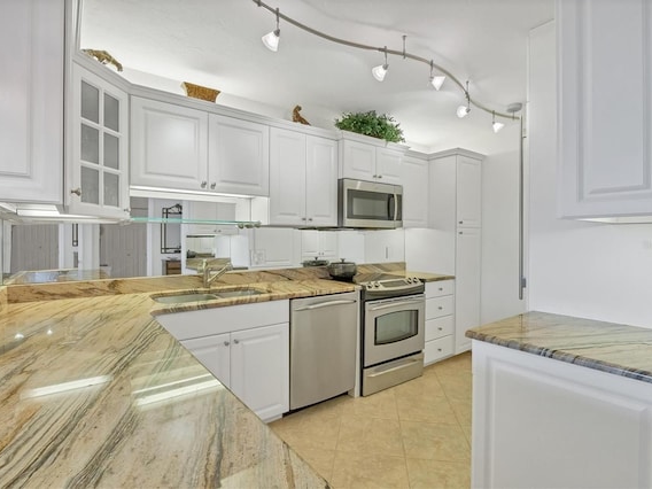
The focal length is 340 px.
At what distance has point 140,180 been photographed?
2103mm

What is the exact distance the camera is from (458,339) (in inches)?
145

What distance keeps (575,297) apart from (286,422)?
1.93 metres

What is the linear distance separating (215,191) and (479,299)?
3.10 metres

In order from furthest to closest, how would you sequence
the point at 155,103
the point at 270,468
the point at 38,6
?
the point at 155,103, the point at 38,6, the point at 270,468

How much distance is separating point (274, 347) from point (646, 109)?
85.3 inches

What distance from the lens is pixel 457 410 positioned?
2.59 meters

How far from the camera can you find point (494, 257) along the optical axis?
382 cm

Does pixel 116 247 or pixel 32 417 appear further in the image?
pixel 116 247

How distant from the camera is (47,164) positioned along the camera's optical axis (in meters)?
1.20

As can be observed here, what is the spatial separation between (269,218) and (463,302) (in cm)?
236

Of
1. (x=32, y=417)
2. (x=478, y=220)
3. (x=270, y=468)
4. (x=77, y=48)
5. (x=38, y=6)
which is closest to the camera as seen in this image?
(x=270, y=468)

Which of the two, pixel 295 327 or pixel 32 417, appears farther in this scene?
pixel 295 327

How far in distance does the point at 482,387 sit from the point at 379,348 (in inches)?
55.7

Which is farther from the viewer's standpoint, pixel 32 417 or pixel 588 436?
pixel 588 436

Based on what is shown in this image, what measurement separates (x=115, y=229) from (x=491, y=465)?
251 cm

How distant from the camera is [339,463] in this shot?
77.3 inches

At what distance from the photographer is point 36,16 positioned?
115 centimetres

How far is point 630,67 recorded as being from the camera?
1236 millimetres

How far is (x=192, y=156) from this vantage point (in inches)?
90.5

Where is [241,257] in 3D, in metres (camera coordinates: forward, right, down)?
(2.81, -0.71, 0.11)

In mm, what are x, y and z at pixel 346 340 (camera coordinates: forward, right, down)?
(2668, 155, 751)

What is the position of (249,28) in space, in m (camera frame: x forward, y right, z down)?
(1.99, -0.45, -1.28)
